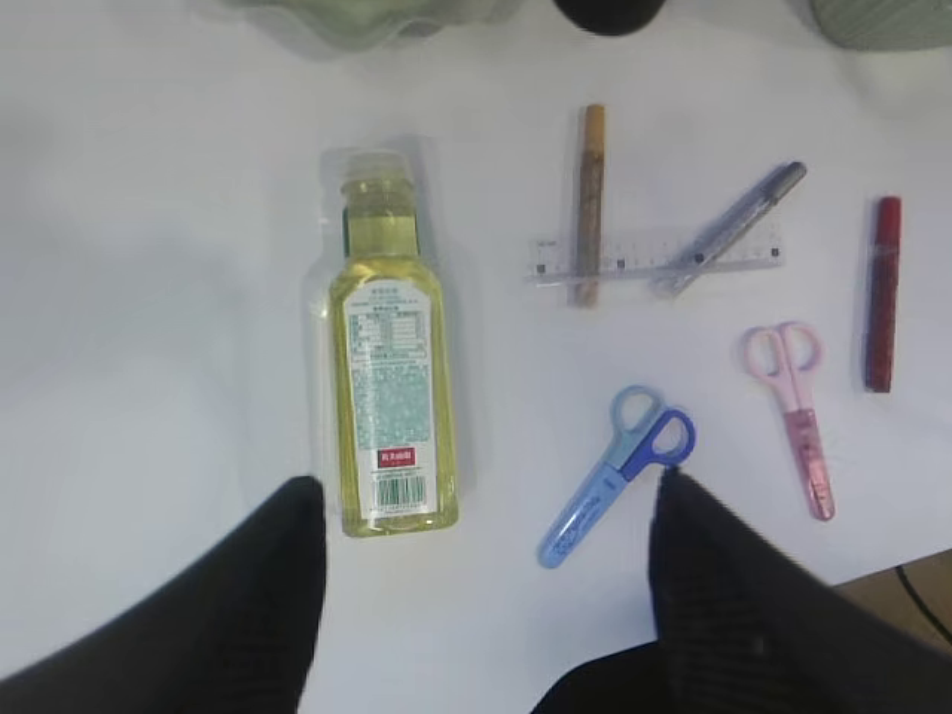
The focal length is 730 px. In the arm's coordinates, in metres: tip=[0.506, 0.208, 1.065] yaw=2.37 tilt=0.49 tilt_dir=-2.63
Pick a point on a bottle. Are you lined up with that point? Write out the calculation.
Bottle: pixel (388, 386)
Spot straight below the gripper: (407, 445)
Error right in the image: about -0.010 m
Error up in the image: about 0.029 m
Image right, in the arm's axes = (cos(yaw), sin(yaw)) = (cos(2.37), sin(2.37)) = (-0.717, 0.697)
Image up, in the arm's axes = (-sin(yaw), cos(yaw)) = (-0.697, -0.717)
Move = error right * image right + error up * image up = -0.010 * (-0.717, 0.697) + 0.029 * (-0.697, -0.717) = (-0.013, -0.028) m
New position = tip + move = (0.506, 0.208) + (-0.013, -0.028) = (0.493, 0.180) m
Length of the move = sqrt((-0.013)^2 + (-0.028)^2) = 0.031 m
Lined up (within 0.02 m)? 0.031 >= 0.02, so no
